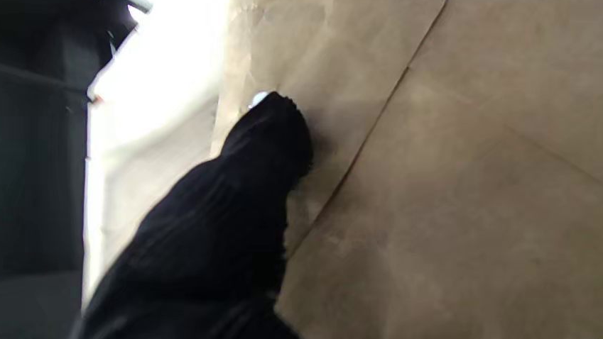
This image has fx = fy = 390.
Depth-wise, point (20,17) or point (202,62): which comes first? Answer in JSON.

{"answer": "point (202,62)"}

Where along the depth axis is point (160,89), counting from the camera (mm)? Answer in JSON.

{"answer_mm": 1157}

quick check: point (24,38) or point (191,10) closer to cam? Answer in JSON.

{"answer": "point (191,10)"}

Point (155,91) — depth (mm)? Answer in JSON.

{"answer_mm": 1169}

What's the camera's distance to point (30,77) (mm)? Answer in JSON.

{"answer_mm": 2900}

